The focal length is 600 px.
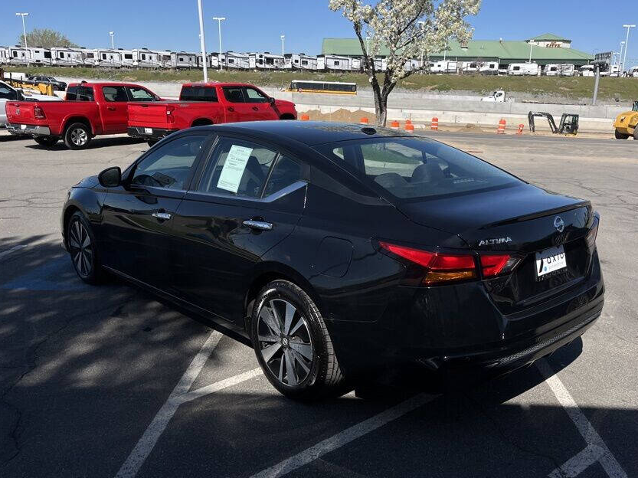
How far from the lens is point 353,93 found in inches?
1922

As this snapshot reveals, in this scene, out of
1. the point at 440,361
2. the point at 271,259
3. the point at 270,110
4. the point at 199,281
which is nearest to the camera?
the point at 440,361

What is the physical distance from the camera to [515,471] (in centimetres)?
295

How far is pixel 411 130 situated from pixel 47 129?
16836 mm

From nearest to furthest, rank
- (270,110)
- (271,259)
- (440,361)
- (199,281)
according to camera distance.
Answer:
(440,361), (271,259), (199,281), (270,110)

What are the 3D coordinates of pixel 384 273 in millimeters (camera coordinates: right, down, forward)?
(327, 175, 2981)

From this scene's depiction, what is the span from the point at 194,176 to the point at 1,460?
2139mm

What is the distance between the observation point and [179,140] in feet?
15.2

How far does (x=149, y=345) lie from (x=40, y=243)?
12.2 ft

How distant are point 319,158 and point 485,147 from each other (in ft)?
63.7

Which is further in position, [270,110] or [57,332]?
[270,110]

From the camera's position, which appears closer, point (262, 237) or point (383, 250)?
point (383, 250)

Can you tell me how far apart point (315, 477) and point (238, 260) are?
141 centimetres

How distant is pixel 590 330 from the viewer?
188 inches

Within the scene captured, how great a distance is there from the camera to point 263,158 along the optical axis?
392cm

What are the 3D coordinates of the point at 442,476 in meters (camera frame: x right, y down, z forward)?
(0.61, 1.18, 2.92)

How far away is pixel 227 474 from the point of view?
2942mm

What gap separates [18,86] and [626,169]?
110ft

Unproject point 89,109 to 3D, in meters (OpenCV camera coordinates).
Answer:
(-6.61, -3.72, 17.56)

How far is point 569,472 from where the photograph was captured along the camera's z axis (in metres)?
2.94

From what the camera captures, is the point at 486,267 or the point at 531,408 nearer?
the point at 486,267

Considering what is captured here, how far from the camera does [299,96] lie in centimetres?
4556

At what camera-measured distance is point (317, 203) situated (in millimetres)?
3433
